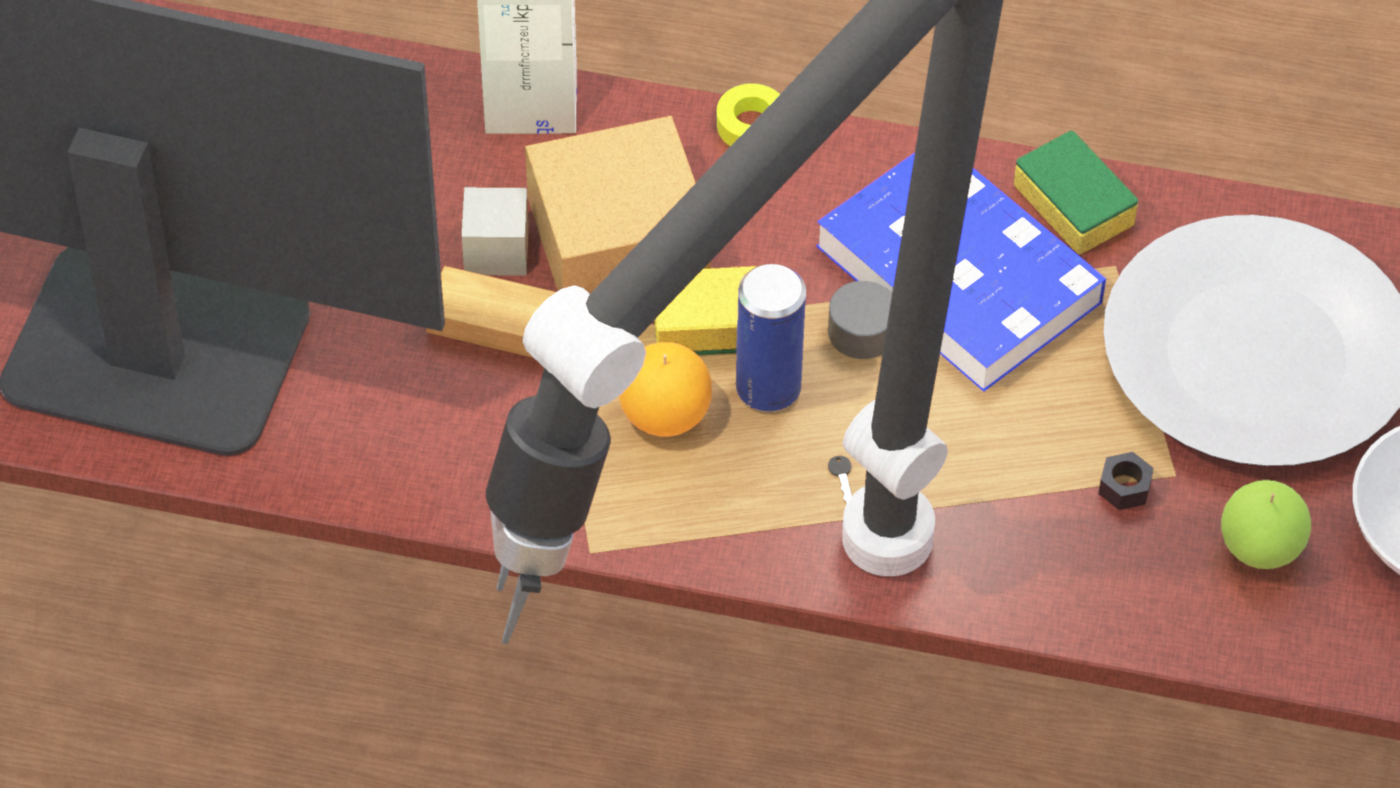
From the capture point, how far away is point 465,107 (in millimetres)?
3232

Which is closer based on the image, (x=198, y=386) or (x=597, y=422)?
(x=597, y=422)

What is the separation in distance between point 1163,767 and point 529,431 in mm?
1339

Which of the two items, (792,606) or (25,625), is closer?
(792,606)

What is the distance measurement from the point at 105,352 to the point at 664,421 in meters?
0.463

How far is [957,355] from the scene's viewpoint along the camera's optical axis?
306.2 cm

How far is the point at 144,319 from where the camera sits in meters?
2.990

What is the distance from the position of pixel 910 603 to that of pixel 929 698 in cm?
76.2

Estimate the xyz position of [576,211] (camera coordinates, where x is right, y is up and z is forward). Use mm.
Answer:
(-100, 148, 3077)

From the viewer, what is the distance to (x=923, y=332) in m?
2.731

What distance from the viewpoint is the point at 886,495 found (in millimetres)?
2887

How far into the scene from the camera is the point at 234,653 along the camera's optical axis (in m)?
3.713

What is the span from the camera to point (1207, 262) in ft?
10.250

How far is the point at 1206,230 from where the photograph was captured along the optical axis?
123.24 inches

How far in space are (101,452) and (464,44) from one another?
1.255 meters

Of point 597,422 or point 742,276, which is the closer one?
point 597,422

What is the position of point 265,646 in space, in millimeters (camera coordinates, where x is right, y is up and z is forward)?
(-427, -248, 3718)
